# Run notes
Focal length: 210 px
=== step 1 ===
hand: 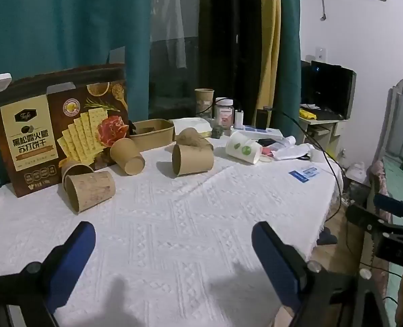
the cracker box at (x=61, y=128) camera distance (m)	0.375
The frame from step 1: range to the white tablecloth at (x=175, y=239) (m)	0.313
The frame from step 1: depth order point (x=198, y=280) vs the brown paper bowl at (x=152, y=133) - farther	brown paper bowl at (x=152, y=133)
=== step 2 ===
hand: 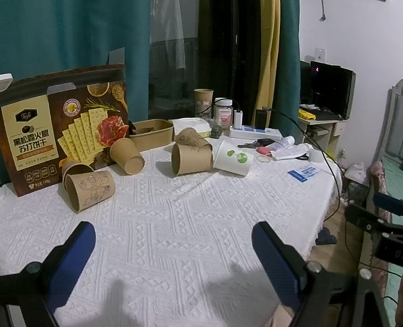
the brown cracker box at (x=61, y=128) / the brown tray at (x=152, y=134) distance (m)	0.269
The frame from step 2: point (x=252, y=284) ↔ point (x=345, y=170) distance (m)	2.173
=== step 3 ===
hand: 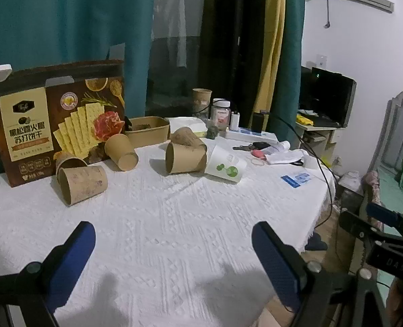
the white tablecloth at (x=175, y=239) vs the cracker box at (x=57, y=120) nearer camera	white tablecloth
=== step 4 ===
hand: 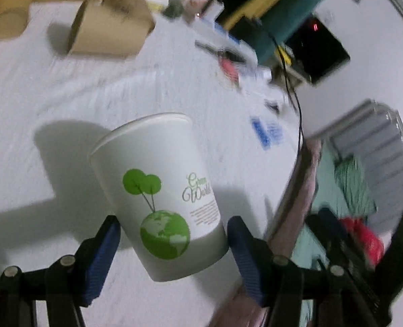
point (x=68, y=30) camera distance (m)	0.198
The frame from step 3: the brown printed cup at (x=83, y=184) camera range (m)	0.328
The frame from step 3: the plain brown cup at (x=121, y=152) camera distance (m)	0.456
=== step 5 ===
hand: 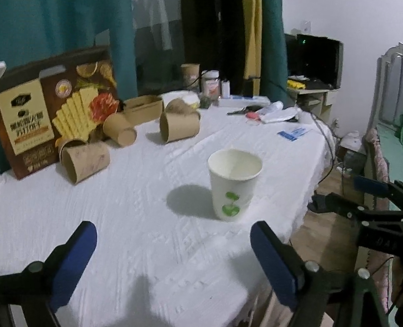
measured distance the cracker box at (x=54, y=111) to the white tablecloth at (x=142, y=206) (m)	0.317
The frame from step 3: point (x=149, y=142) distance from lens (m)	0.610
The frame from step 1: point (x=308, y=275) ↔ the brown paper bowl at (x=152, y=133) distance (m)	0.565
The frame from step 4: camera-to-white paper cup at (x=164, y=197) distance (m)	0.092
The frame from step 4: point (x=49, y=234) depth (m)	0.115
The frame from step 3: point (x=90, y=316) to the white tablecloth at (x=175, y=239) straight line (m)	0.180
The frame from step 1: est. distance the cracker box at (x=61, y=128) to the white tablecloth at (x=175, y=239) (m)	0.339
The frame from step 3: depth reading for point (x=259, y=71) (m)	1.077
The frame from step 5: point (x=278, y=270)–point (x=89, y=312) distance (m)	0.208
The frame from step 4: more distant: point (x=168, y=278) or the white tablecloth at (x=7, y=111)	white tablecloth at (x=7, y=111)
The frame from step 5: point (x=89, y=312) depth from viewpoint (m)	0.157
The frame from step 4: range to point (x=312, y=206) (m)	1.062
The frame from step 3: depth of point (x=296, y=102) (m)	1.095
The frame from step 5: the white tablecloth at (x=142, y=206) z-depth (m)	0.315
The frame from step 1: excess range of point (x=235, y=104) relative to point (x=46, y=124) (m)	0.925
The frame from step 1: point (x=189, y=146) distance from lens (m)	0.473
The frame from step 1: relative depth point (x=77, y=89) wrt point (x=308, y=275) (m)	0.305
